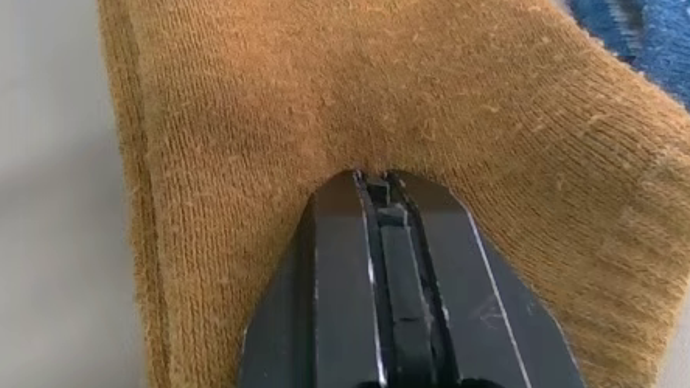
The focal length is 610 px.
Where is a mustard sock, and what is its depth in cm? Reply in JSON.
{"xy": [336, 39], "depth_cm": 10.5}
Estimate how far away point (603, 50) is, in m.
0.09
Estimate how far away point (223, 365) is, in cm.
7.6
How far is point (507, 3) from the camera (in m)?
0.10
